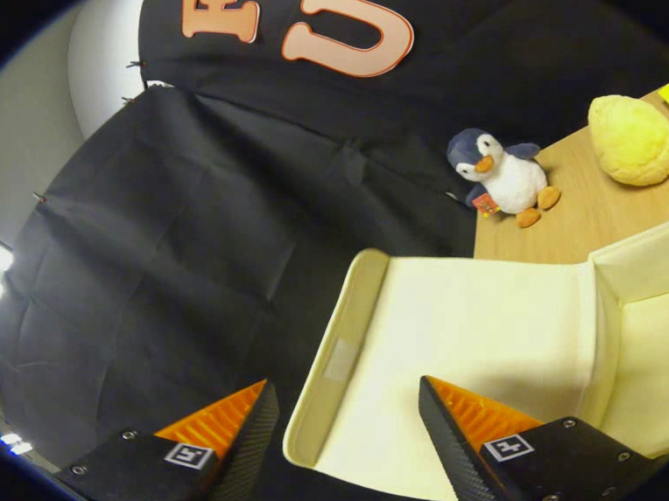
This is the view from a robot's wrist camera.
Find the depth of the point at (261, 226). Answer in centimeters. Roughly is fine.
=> About 78 cm
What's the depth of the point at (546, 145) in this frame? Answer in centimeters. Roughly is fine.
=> About 54 cm
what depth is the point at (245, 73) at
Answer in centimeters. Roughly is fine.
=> About 70 cm
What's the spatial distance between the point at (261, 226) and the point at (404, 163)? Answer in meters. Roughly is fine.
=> About 0.47 m
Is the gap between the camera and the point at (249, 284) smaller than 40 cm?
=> No
